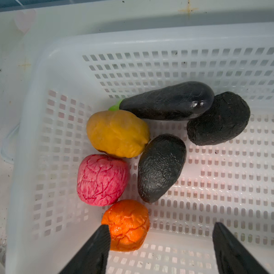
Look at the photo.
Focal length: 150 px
left or right from the fingertips to the pink bumpy ball seen at [102, 179]: Left
forward distance from the fingertips along the tool axis to the pink bumpy ball seen at [102, 179]: 0.089 m
